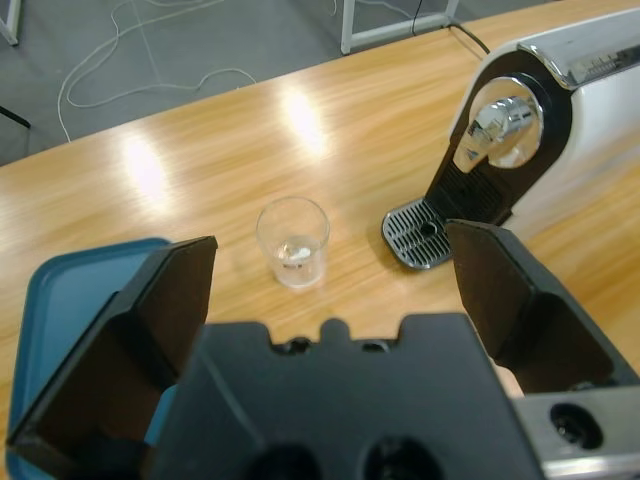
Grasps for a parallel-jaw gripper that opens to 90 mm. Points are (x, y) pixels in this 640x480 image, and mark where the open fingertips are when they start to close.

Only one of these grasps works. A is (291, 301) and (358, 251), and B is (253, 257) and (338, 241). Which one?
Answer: B

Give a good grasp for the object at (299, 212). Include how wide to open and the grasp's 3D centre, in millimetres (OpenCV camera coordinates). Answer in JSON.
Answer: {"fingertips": [[251, 248], [337, 233]], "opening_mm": 90, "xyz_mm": [-33, -19, 308]}

